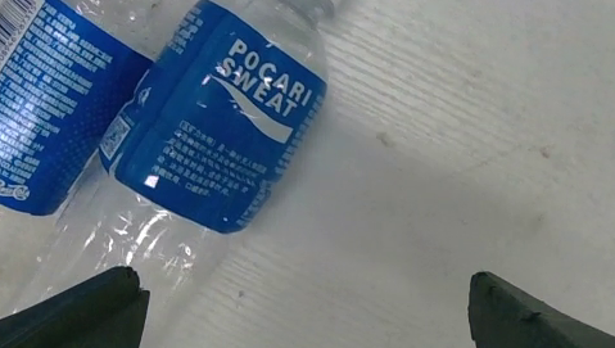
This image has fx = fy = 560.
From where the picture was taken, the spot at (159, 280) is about 26.4 centimeters away.
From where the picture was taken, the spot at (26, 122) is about 20.3 centimeters away.
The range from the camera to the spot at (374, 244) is 25.6 centimeters.
